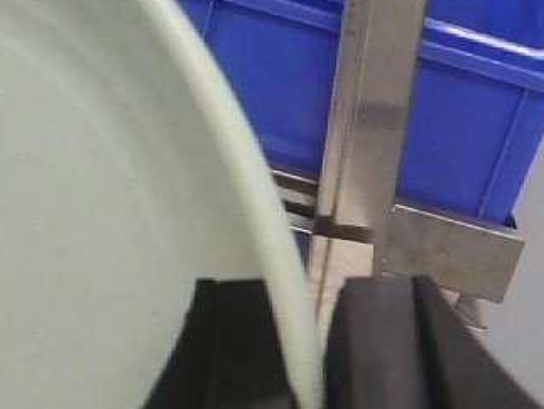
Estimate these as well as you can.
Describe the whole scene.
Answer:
A large, pale green, rounded object with a smooth rim fills the left side of the view, close to the camera. Behind it are a shiny metal post and rail in front of a blue bin. Blurry dark shapes, probably the gripper's fingers, show at the bottom edge.
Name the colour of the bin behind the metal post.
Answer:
Blue
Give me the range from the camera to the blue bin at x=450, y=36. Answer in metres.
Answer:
0.695 metres.
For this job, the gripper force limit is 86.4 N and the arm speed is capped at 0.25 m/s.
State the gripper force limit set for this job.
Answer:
86.4 N
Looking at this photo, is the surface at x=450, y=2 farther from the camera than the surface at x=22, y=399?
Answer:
yes
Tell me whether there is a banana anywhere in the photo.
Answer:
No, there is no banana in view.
